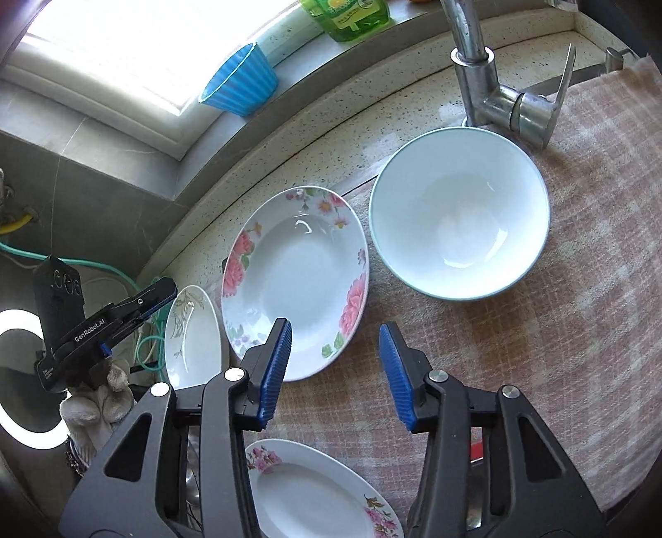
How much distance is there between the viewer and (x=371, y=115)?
0.294 metres

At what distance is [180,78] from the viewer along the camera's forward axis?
11.75 inches

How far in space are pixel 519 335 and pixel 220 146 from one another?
0.411m

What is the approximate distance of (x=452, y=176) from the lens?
0.153 metres

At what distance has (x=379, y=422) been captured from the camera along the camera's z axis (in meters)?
0.176

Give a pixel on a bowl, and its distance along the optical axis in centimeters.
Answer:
[459,211], 16.2 centimeters

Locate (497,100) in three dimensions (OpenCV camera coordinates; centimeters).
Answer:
(13.2, -12.8, 14.1)

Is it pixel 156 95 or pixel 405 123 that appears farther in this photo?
pixel 156 95

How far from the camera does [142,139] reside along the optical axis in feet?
1.107

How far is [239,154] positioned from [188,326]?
10.89 inches

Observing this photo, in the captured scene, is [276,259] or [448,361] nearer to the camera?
[448,361]

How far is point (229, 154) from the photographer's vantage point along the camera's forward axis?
33.3 cm

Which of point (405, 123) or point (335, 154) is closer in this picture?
point (405, 123)

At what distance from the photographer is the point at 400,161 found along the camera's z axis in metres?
0.156

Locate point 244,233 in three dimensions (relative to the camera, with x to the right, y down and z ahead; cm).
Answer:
(-9.8, -3.1, 27.4)

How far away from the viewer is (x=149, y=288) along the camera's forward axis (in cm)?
18.9

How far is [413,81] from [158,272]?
2.166 ft

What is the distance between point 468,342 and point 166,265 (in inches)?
24.08
